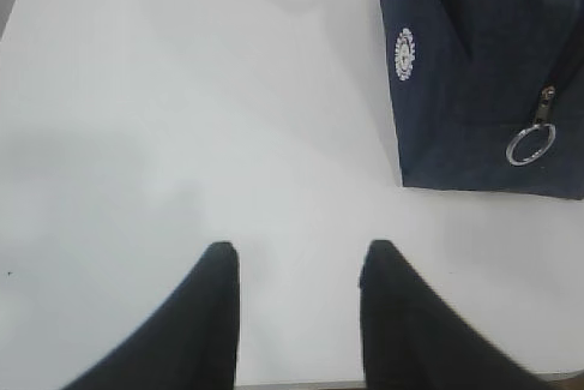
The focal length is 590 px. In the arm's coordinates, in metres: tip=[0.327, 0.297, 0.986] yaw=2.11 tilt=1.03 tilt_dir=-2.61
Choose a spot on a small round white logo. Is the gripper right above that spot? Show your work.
Small round white logo: pixel (405, 53)
Spot straight below the gripper: below the image
Offset right in the image ≈ 0.075 m
Offset up in the image ≈ 0.235 m
Image right, in the arm's axes = (cos(yaw), sin(yaw)) = (cos(2.11), sin(2.11)) = (-0.513, 0.858)
Image up, in the arm's axes = (-sin(yaw), cos(yaw)) = (-0.858, -0.513)
Move = offset right * image right + offset up * image up = 0.075 * (-0.513, 0.858) + 0.235 * (-0.858, -0.513) = (-0.240, -0.056) m
New position = tip + move = (0.327, 0.297) + (-0.240, -0.056) = (0.087, 0.241) m
Distance to move = sqrt((-0.240)^2 + (-0.056)^2) = 0.246 m
Lined up (within 0.02 m)? 0.246 >= 0.02, so no
